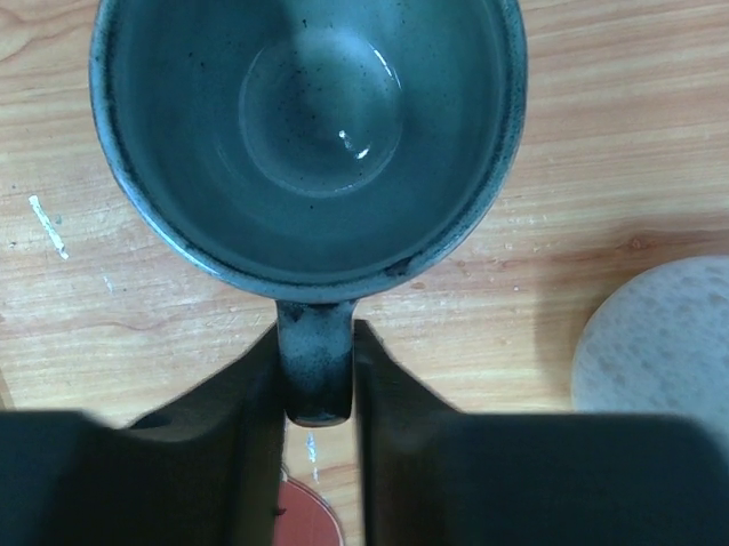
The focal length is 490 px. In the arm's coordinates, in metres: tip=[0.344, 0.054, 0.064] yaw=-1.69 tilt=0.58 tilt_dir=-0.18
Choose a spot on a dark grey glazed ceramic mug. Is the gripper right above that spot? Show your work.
Dark grey glazed ceramic mug: at (309, 123)
Where the gripper would land: (323, 333)
Offset right in the picture: about -0.003 m
Offset up in the picture: about 0.060 m
Picture right, in the arm's axes = (cos(yaw), sin(yaw)) = (cos(-1.69), sin(-1.69)) = (-0.119, -0.993)
Picture up, in the arm's axes = (-sin(yaw), cos(yaw)) = (0.993, -0.119)
Move = offset right * picture right + offset up * picture up = -0.003 * (-0.119, -0.993) + 0.060 * (0.993, -0.119) = (0.060, -0.004) m
Target = tip + move = (0.344, 0.054) + (0.060, -0.004) = (0.404, 0.050) m
Distance to move = sqrt(0.060^2 + (-0.004)^2) = 0.060 m
Lined up (within 0.02 m)? 0.060 >= 0.02, so no
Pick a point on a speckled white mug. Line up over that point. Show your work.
Speckled white mug: at (709, 352)
Where the gripper would land: (323, 333)
Offset right in the picture: about 0.111 m
Offset up in the picture: about -0.002 m
Picture right, in the arm's axes = (cos(yaw), sin(yaw)) = (cos(-1.69), sin(-1.69)) = (-0.119, -0.993)
Picture up, in the arm's axes = (-sin(yaw), cos(yaw)) = (0.993, -0.119)
Move = offset right * picture right + offset up * picture up = 0.111 * (-0.119, -0.993) + (-0.002) * (0.993, -0.119) = (-0.015, -0.110) m
Target = tip + move = (0.344, 0.054) + (-0.015, -0.110) = (0.329, -0.056) m
Distance to move = sqrt((-0.015)^2 + (-0.110)^2) = 0.111 m
Lined up to begin with (within 0.02 m)? 0.111 >= 0.02, so no
